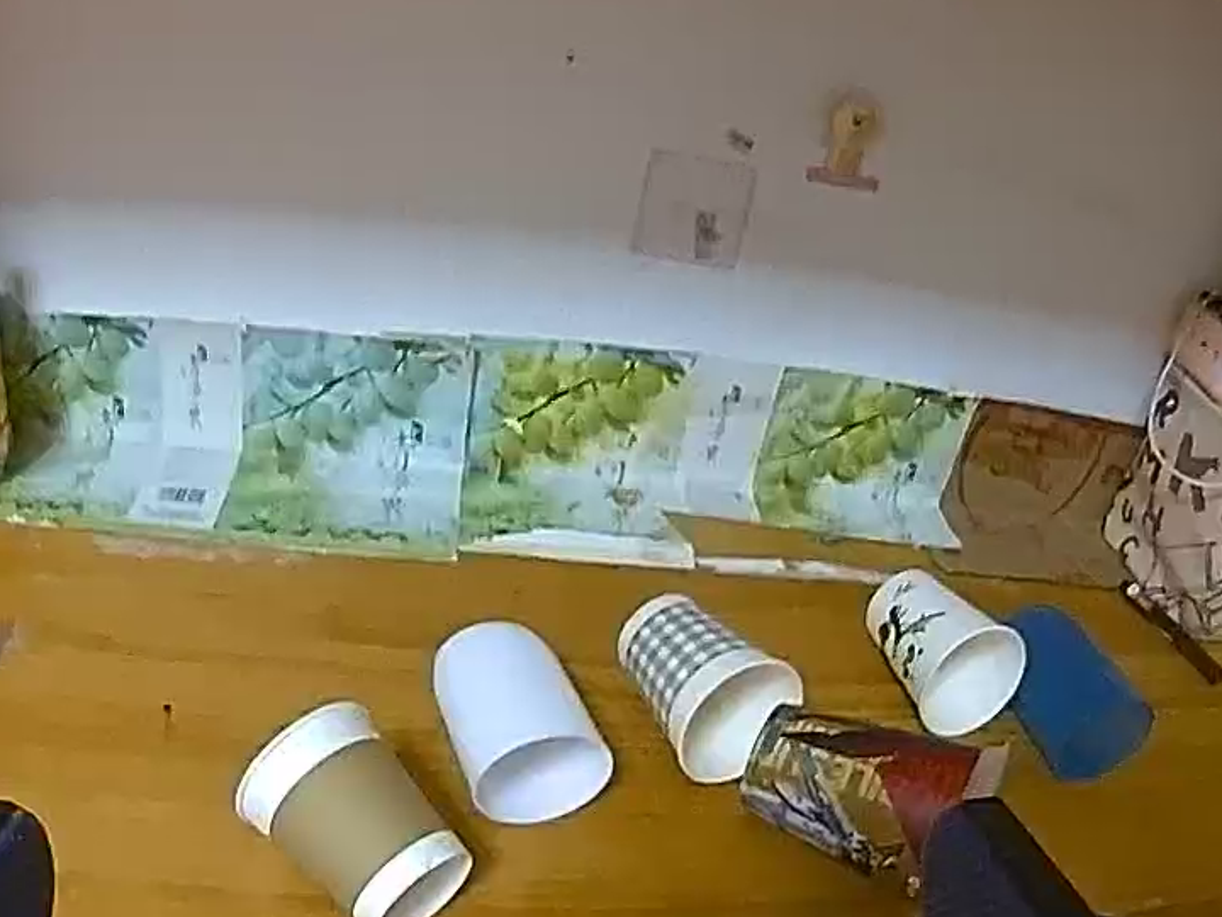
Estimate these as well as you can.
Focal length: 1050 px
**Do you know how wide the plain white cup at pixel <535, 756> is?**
Just about 0.062 m.

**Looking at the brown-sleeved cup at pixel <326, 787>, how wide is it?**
Close to 0.057 m.

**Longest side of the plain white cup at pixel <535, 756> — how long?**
About 0.101 m, I think.

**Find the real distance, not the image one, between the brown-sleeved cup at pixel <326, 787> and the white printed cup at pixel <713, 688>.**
My estimate is 0.185 m.

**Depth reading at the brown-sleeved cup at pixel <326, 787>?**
0.403 m, roughly.

